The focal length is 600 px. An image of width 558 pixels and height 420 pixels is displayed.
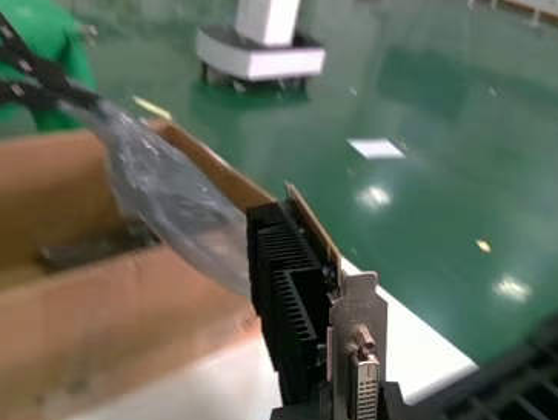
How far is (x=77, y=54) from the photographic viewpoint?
152.8 cm

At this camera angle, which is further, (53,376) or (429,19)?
(429,19)

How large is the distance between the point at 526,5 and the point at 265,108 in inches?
178.60

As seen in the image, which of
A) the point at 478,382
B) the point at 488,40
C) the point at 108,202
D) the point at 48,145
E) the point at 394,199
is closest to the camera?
the point at 478,382

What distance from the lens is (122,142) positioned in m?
0.387

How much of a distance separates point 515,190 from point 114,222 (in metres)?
2.540

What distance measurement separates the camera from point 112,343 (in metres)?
0.548

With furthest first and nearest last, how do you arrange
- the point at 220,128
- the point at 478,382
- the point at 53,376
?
the point at 220,128, the point at 53,376, the point at 478,382

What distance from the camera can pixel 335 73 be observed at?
399.1 centimetres

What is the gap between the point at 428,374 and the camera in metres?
0.683

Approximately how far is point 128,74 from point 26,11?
6.173ft

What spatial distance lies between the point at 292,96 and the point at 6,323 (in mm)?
3127

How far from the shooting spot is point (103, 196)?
74.9cm

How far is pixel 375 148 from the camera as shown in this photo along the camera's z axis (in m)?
3.052

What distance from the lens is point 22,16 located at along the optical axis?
1.473m

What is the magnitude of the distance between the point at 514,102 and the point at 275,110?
189.7cm

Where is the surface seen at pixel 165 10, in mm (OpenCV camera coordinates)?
(-877, -1550, 4653)

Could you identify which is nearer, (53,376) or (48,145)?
(53,376)

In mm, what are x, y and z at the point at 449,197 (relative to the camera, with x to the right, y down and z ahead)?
(785, -57, 2725)

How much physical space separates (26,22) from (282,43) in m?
2.090

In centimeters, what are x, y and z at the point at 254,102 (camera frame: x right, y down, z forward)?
(-13.2, -59.4, 331.0)

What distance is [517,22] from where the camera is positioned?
21.375 ft

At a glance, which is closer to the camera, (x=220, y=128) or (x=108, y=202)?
(x=108, y=202)
